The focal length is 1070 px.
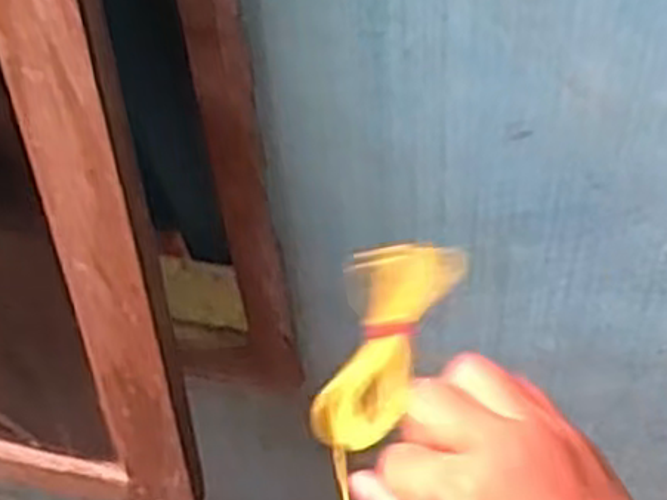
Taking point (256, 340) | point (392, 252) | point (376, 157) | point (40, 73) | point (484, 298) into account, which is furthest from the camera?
point (256, 340)

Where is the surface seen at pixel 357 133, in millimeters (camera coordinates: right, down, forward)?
(15, -75, 689)

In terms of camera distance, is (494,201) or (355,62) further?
(494,201)

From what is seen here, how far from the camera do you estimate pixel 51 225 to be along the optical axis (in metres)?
0.67

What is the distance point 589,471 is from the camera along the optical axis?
0.44 m

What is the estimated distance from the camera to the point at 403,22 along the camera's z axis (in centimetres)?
60.4

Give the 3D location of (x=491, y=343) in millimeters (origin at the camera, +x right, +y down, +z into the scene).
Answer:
(125, 74, 841)

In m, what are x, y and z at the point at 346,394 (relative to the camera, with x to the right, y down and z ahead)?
(0.006, 0.063, 0.470)

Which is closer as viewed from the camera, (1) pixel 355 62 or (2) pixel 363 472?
(2) pixel 363 472

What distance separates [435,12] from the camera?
592 mm

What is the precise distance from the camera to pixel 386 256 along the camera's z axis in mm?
461

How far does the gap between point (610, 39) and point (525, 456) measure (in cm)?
25.8

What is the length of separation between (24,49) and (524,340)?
0.45m

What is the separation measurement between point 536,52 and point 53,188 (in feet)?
0.96

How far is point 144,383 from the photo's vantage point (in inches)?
29.99

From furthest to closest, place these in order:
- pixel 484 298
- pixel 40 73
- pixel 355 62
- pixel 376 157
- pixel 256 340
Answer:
pixel 256 340 > pixel 484 298 > pixel 376 157 > pixel 355 62 > pixel 40 73

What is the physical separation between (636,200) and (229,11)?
0.911 feet

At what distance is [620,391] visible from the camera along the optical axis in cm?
85.6

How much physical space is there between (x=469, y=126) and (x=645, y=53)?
125 mm

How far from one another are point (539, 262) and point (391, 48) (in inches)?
8.18

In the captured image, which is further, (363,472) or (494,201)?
(494,201)

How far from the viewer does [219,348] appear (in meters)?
1.02

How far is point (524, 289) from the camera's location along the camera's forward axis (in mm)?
775
